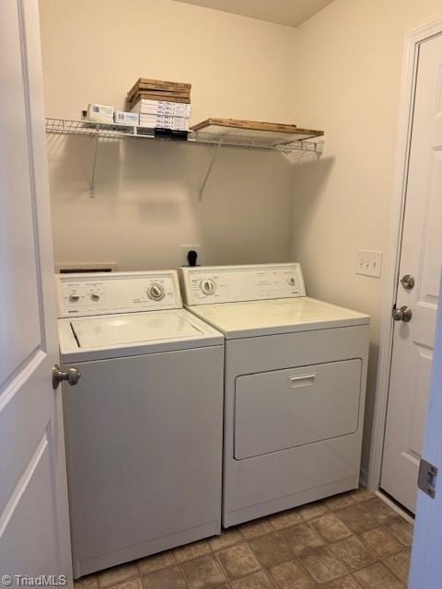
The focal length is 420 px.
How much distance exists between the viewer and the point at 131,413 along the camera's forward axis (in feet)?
5.12

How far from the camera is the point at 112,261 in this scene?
2.29m

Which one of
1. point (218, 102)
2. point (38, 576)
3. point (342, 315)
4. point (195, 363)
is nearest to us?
point (38, 576)

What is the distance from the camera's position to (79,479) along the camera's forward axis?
1.52m

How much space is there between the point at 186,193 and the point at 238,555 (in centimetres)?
180

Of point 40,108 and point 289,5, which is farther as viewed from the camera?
point 289,5

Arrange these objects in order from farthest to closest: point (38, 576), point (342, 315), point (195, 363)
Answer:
point (342, 315)
point (195, 363)
point (38, 576)

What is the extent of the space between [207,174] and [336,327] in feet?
3.73

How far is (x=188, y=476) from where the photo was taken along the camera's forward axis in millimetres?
1703

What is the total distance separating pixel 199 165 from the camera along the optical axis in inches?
95.2

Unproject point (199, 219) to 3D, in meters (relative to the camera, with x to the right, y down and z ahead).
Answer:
(-0.13, -0.44, 2.46)

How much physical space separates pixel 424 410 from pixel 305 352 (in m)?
0.57

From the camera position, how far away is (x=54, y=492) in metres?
1.13

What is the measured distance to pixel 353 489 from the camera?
6.97ft

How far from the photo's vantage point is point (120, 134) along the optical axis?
2.08 metres

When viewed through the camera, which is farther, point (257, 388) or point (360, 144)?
point (360, 144)

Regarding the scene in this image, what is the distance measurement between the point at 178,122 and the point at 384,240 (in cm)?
113

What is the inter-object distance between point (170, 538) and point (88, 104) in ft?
6.69

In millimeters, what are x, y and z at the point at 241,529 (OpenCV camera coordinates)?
(92, 1041, 1871)

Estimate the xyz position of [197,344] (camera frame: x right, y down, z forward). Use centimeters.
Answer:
(-9, 19, 163)

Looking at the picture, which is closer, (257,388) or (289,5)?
(257,388)

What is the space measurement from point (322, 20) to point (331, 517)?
254cm

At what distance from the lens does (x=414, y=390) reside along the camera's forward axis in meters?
1.88
